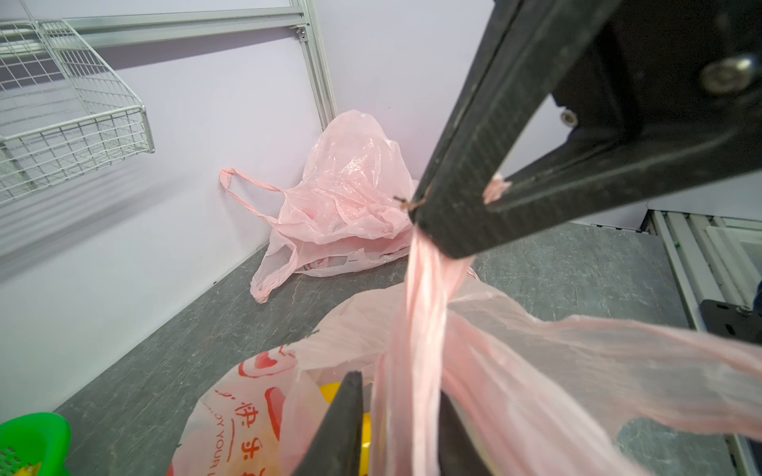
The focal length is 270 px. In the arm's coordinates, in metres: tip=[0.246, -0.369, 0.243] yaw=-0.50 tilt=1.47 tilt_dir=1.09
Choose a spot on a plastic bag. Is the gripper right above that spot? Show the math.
Plastic bag: at (342, 227)
Going straight down, the gripper lands: below the picture
Offset right in the picture ≈ -0.104 m
Offset up in the picture ≈ 0.384 m
Picture right, in the arm's axes = (cos(yaw), sin(yaw)) = (cos(-0.50), sin(-0.50)) = (0.878, -0.479)
Picture up, in the arm's axes = (-sin(yaw), cos(yaw)) = (0.479, 0.878)
Move = offset right × picture right + offset up × picture up = -0.104 × (0.878, -0.479) + 0.384 × (0.479, 0.878) = (0.093, 0.387) m
Target = tip + move = (0.246, -0.369) + (0.093, 0.387) = (0.339, 0.018) m
Length of the move = √(0.093² + 0.387²) = 0.398 m
Lined up (within 0.02 m)? 0.398 ≥ 0.02, so no
